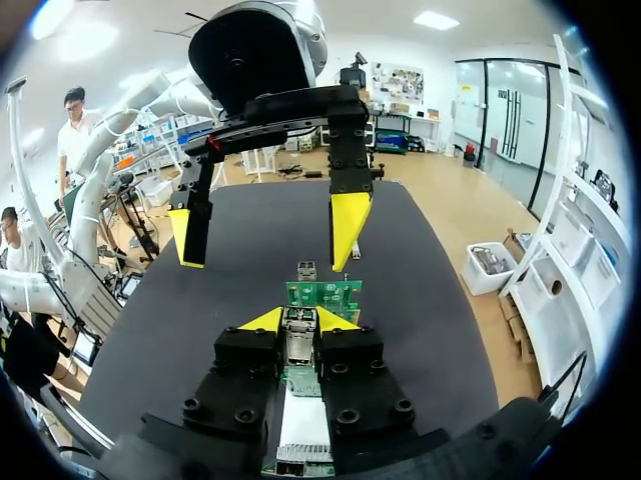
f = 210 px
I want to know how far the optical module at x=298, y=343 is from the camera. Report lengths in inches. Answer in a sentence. The optical module at x=298, y=343 has a depth from the camera of 3.9 inches.
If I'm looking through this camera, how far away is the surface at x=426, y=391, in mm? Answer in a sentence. The depth of the surface at x=426, y=391 is 181 millimetres.
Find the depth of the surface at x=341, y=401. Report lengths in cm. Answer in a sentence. The camera is separated from the surface at x=341, y=401 by 5.1 centimetres.
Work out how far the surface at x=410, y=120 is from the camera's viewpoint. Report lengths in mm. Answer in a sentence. The depth of the surface at x=410, y=120 is 3162 millimetres.
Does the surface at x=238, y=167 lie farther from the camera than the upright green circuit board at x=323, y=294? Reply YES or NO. YES
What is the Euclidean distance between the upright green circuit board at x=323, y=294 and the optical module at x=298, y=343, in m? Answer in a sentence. From the upright green circuit board at x=323, y=294 to the optical module at x=298, y=343 it is 0.088 metres.
